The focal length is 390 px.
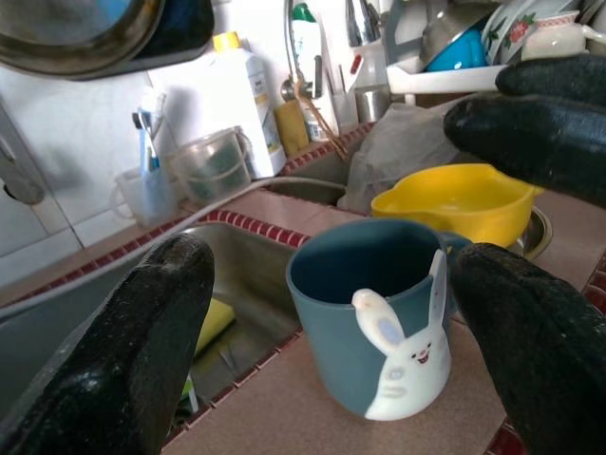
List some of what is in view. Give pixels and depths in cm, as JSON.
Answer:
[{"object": "mug", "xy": [373, 313], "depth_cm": 16.8}]

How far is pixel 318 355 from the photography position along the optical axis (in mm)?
205

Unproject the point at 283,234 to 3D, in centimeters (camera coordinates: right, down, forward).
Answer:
(-2.3, 0.8, 45.5)

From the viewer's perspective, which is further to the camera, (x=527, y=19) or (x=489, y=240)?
(x=527, y=19)

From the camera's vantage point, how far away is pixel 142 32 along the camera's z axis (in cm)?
49.5

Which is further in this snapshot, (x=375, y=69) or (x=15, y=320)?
(x=375, y=69)

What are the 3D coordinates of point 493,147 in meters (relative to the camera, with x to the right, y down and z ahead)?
(0.069, -0.029, 0.138)

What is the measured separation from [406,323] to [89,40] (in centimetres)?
48.0

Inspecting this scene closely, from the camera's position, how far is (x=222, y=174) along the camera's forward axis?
1.793ft

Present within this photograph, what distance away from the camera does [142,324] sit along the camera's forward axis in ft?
0.209

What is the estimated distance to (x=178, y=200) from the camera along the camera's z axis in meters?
0.579

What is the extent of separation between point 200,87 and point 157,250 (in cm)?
59.5

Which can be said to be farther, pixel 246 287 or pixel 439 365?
pixel 246 287

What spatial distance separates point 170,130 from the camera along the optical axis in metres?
0.603

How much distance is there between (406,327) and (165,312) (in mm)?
130

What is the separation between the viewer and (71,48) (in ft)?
1.457

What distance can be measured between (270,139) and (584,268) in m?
0.460

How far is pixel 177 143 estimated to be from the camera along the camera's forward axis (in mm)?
614
